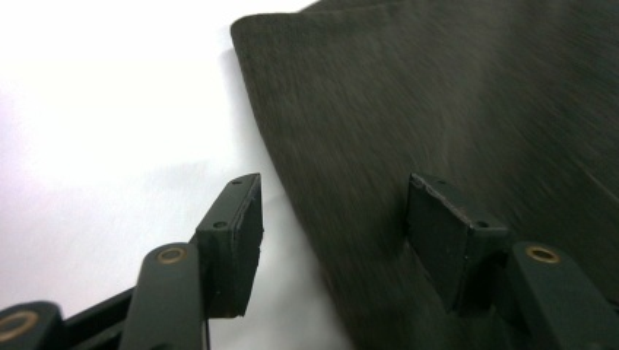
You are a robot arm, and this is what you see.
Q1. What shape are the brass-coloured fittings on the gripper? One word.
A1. Round

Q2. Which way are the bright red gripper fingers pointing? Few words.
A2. They're black, not red, pointing up-frame.

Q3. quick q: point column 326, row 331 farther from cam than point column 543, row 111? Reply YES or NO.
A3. NO

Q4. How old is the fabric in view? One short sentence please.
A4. I can't tell the fabric's age from a photo.

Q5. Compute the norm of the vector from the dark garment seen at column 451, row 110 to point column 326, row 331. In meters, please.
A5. Just about 0.125 m.

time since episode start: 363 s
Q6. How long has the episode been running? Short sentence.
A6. It has been running for 363 s.

